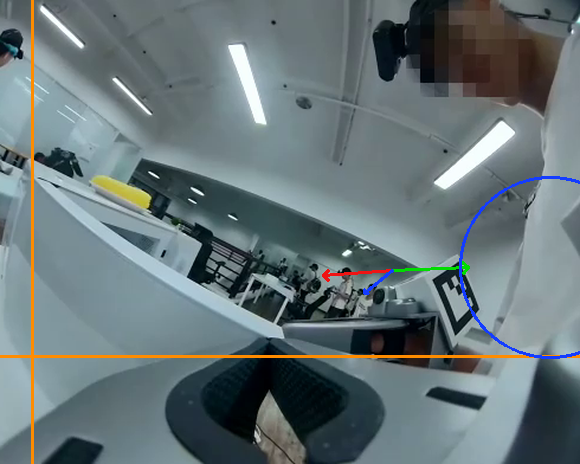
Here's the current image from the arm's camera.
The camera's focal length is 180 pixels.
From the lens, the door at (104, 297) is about 9 centimetres away.
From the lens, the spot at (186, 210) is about 472 centimetres away.
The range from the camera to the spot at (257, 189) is 352 centimetres.
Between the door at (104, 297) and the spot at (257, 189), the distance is 357 centimetres.
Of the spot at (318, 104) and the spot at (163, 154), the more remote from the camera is the spot at (163, 154).
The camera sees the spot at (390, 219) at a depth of 317 centimetres.
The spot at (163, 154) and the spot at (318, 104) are 407 centimetres apart.
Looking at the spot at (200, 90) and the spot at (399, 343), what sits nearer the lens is the spot at (399, 343).
